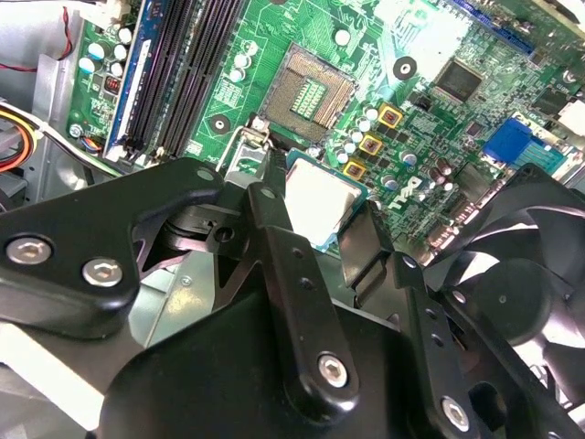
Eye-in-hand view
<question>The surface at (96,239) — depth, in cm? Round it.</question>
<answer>Estimated at 7 cm.</answer>
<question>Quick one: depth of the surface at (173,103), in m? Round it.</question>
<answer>Approximately 0.20 m.</answer>
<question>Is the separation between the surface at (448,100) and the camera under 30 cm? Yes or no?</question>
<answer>yes</answer>
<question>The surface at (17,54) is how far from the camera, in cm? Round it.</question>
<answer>Its depth is about 20 cm.</answer>
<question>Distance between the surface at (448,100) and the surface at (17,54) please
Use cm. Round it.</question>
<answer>I get 24 cm.</answer>
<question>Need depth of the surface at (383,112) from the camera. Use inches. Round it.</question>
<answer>Roughly 8 in.</answer>
